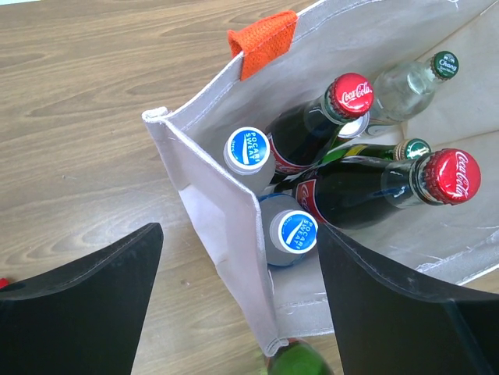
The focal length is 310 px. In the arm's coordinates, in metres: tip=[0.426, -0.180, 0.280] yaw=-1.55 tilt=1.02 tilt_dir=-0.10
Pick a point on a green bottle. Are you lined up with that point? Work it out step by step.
Green bottle: pixel (409, 148)
Where the gripper would land if lowered vertically: (211, 231)
Gap right in the image ≈ 0.153 m
Gap up in the image ≈ 0.066 m
Image right, in the arm's axes = (cos(yaw), sin(yaw)) = (cos(-1.55), sin(-1.55)) = (0.021, -1.000)
Image up, in the arm's axes = (-sin(yaw), cos(yaw)) = (1.000, 0.021)
Move = gap right × image right + gap up × image up = 0.153 × (0.021, -1.000) + 0.066 × (1.000, 0.021) = (0.069, -0.152) m
Target = tip + move = (0.426, -0.180) + (0.069, -0.152) = (0.495, -0.332) m
Length of the move = √(0.069² + (-0.152)²) = 0.167 m
Lined up (within 0.02 m)? 0.167 ≥ 0.02, so no
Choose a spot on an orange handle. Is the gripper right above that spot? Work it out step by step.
Orange handle: pixel (266, 39)
Where the gripper would land if lowered vertically: (211, 231)
Gap right in the image ≈ 0.015 m
Gap up in the image ≈ 0.102 m
Image right, in the arm's axes = (cos(yaw), sin(yaw)) = (cos(-1.55), sin(-1.55)) = (0.021, -1.000)
Image up, in the arm's axes = (-sin(yaw), cos(yaw)) = (1.000, 0.021)
Move = gap right × image right + gap up × image up = 0.015 × (0.021, -1.000) + 0.102 × (1.000, 0.021) = (0.102, -0.013) m
Target = tip + move = (0.426, -0.180) + (0.102, -0.013) = (0.528, -0.193) m
Length of the move = √(0.102² + (-0.013)²) = 0.103 m
Lined up (within 0.02 m)? 0.103 ≥ 0.02, so no
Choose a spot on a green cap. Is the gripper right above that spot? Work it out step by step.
Green cap: pixel (444, 62)
Where the gripper would land if lowered vertically: (211, 231)
Gap right in the image ≈ 0.209 m
Gap up in the image ≈ 0.157 m
Image right, in the arm's axes = (cos(yaw), sin(yaw)) = (cos(-1.55), sin(-1.55)) = (0.021, -1.000)
Image up, in the arm's axes = (-sin(yaw), cos(yaw)) = (1.000, 0.021)
Move = gap right × image right + gap up × image up = 0.209 × (0.021, -1.000) + 0.157 × (1.000, 0.021) = (0.161, -0.206) m
Target = tip + move = (0.426, -0.180) + (0.161, -0.206) = (0.587, -0.386) m
Length of the move = √(0.161² + (-0.206)²) = 0.261 m
Lined up (within 0.02 m)? 0.261 ≥ 0.02, so no
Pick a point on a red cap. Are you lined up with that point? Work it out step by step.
Red cap: pixel (453, 176)
Where the gripper would land if lowered vertically: (211, 231)
Gap right in the image ≈ 0.100 m
Gap up in the image ≈ 0.024 m
Image right, in the arm's axes = (cos(yaw), sin(yaw)) = (cos(-1.55), sin(-1.55)) = (0.021, -1.000)
Image up, in the arm's axes = (-sin(yaw), cos(yaw)) = (1.000, 0.021)
Move = gap right × image right + gap up × image up = 0.100 × (0.021, -1.000) + 0.024 × (1.000, 0.021) = (0.026, -0.099) m
Target = tip + move = (0.426, -0.180) + (0.026, -0.099) = (0.452, -0.279) m
Length of the move = √(0.026² + (-0.099)²) = 0.102 m
Lined up (within 0.02 m)? 0.102 ≥ 0.02, so no
